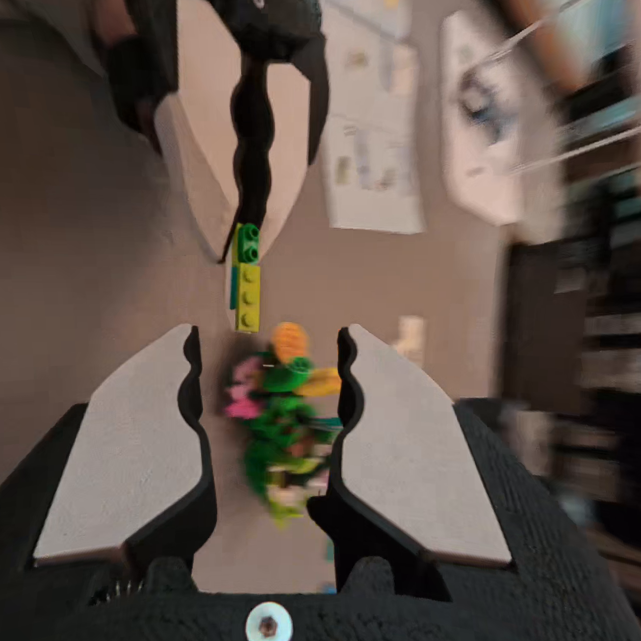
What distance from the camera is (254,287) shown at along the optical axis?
0.141 meters

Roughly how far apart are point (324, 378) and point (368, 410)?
15.5 cm

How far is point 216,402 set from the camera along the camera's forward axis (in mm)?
251

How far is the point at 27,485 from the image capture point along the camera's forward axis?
0.064 m

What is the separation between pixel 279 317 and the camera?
0.976ft

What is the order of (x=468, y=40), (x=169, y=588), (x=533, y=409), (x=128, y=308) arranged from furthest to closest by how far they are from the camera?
(x=533, y=409), (x=468, y=40), (x=128, y=308), (x=169, y=588)

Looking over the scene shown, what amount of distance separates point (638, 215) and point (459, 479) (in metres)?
2.100

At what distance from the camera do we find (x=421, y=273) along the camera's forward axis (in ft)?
1.435

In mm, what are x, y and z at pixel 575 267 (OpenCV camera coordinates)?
(361, -70, 634)

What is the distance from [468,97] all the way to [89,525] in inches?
22.15

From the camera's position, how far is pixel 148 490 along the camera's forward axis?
0.216 feet

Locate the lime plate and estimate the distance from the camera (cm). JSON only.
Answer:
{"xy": [248, 298], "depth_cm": 13.7}

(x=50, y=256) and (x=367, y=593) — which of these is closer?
(x=367, y=593)

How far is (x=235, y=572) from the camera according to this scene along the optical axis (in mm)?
246

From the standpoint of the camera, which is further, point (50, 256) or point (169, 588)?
point (50, 256)

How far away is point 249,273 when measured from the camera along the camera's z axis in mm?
139

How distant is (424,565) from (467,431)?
0.033 metres

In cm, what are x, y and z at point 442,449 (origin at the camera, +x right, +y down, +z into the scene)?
(2.4, 2.7, 8.2)
